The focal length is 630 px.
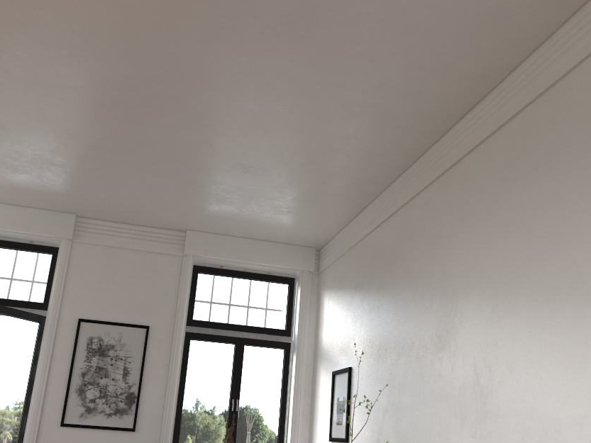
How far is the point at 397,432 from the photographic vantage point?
5541mm

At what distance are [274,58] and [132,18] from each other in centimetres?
101

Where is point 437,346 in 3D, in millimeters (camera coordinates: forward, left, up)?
(5058, -1150, -1012)

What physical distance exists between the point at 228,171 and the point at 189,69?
1.86 meters

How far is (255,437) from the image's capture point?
829cm

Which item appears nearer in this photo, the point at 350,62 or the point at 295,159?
the point at 350,62

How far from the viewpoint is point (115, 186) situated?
23.6 feet

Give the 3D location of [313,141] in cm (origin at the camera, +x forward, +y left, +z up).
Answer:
(579, -16, 73)

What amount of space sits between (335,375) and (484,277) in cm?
343

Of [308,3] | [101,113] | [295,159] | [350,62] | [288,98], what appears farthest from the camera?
[295,159]

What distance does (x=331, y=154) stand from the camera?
602 cm

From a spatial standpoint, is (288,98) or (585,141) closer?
(585,141)

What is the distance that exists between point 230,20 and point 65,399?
5.41 metres

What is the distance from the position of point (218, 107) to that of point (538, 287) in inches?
115

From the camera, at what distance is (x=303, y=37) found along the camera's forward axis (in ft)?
14.3

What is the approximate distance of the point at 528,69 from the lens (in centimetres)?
432

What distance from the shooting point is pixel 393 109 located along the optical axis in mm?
5158

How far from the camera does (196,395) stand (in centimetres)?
827

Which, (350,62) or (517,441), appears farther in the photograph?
(350,62)

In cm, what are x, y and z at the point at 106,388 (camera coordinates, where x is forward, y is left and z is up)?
(775, 235, -209)

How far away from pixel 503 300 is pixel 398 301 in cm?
182

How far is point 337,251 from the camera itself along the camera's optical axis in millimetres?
8128

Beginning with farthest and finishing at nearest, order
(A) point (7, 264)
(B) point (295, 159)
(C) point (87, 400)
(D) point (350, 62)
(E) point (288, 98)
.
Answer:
(A) point (7, 264) → (C) point (87, 400) → (B) point (295, 159) → (E) point (288, 98) → (D) point (350, 62)
